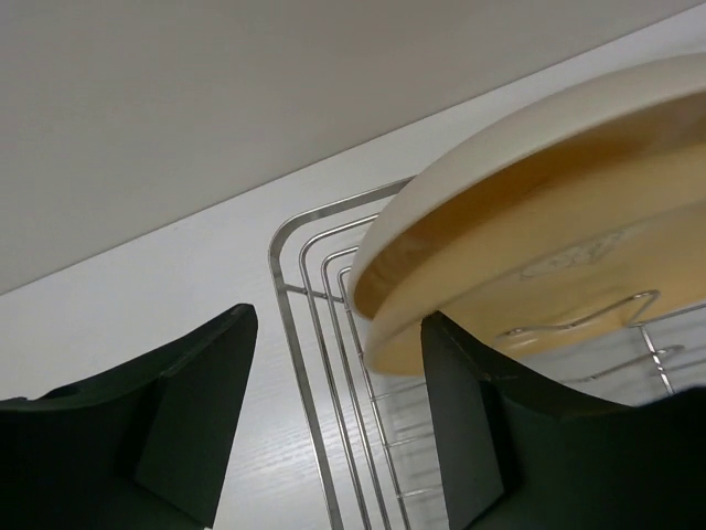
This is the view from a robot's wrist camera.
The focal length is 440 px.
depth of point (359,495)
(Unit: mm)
Estimated at 290 millimetres.
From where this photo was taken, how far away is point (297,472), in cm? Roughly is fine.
30 centimetres, roughly.
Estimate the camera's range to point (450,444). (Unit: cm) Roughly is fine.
Maybe 12 centimetres.
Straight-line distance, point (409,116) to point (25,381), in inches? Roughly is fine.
~15 inches
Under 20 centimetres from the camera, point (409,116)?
nope
